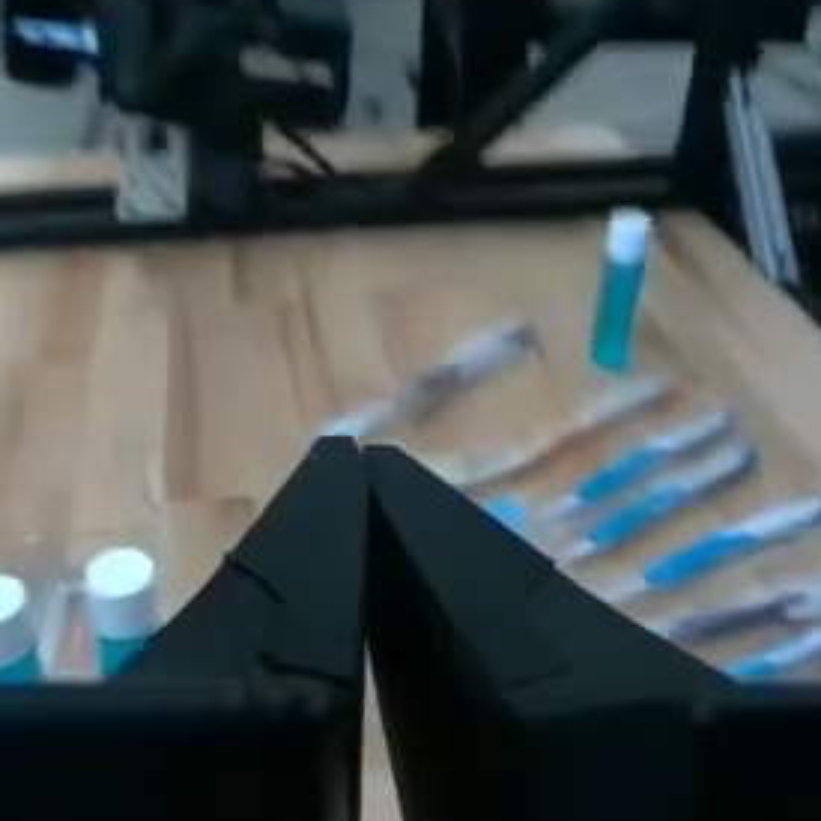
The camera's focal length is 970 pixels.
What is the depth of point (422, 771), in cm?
7.9
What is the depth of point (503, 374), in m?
0.573
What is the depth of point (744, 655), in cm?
39.5
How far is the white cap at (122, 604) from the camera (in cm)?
31.3
